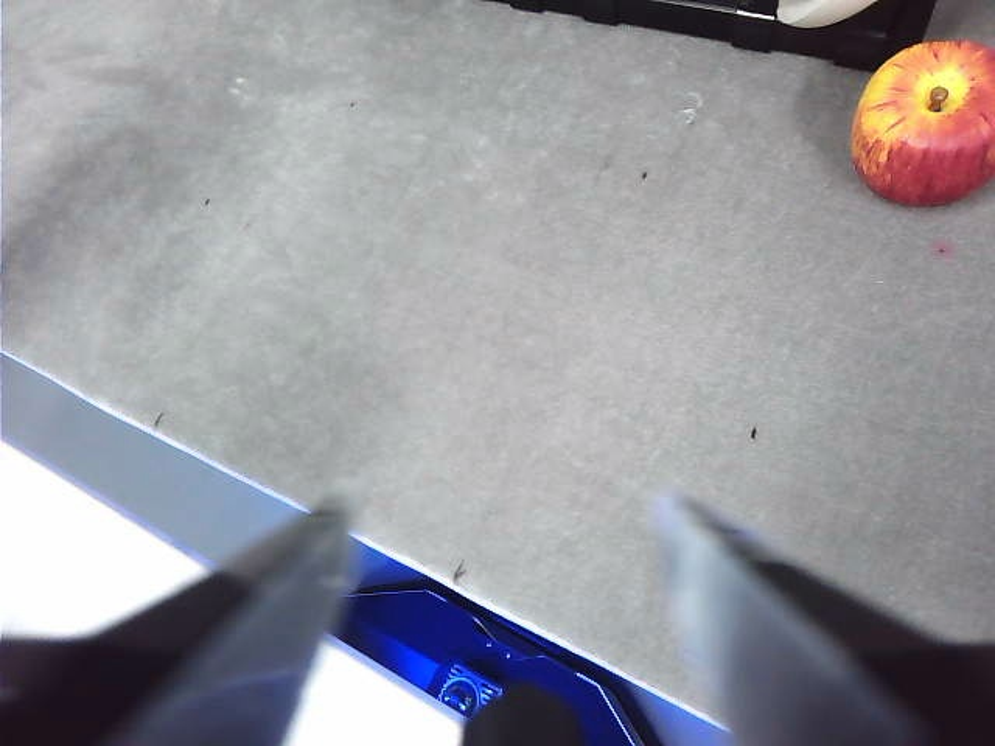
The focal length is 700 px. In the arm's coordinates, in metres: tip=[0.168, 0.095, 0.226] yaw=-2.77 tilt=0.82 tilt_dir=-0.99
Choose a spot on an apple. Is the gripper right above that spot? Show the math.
Apple: at (927, 120)
Spot straight below the gripper: (607, 617)
Gap right in the picture: about 0.166 m
Gap up in the picture: about 0.216 m
Picture right, in the arm's axes = (cos(yaw), sin(yaw)) = (cos(-2.77), sin(-2.77)) = (-0.932, -0.363)
Picture up, in the arm's axes = (-sin(yaw), cos(yaw)) = (0.363, -0.932)
Move = gap right * picture right + gap up * picture up = 0.166 * (-0.932, -0.363) + 0.216 * (0.363, -0.932) = (-0.076, -0.262) m
Goal = tip + move = (0.168, 0.095) + (-0.076, -0.262) = (0.092, -0.167) m
Distance to move = sqrt((-0.076)^2 + (-0.262)^2) = 0.273 m
Lined up (within 0.02 m)? 0.273 >= 0.02, so no
